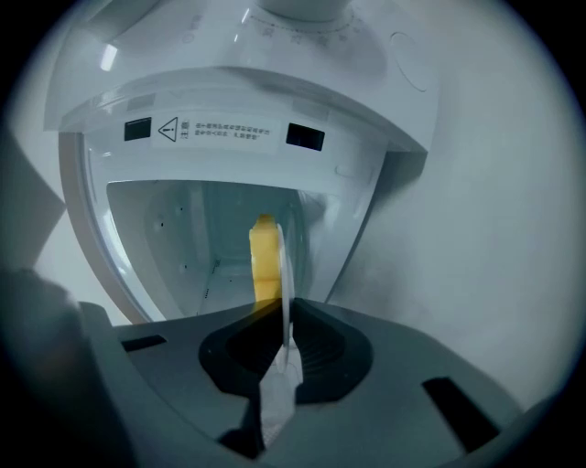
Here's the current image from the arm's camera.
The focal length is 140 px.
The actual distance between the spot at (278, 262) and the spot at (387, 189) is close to 107 mm.
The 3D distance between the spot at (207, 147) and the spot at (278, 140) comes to 41 mm.
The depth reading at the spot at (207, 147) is 63 mm.
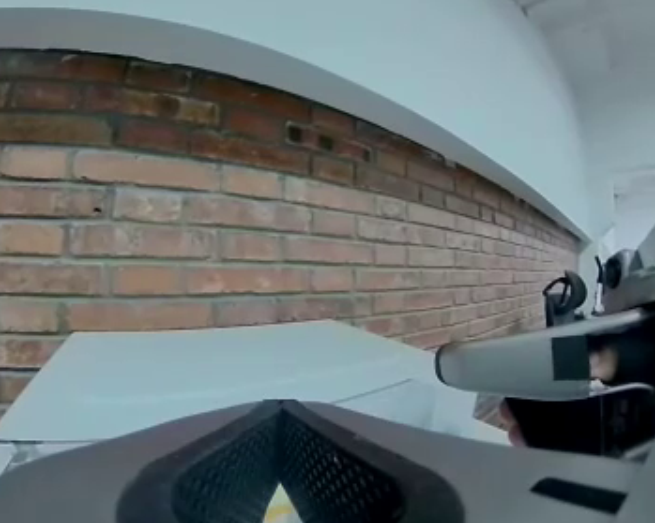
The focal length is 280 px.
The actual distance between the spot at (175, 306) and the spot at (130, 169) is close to 235 mm.
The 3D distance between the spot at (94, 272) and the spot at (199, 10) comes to 417 mm.
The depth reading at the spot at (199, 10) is 290 mm.
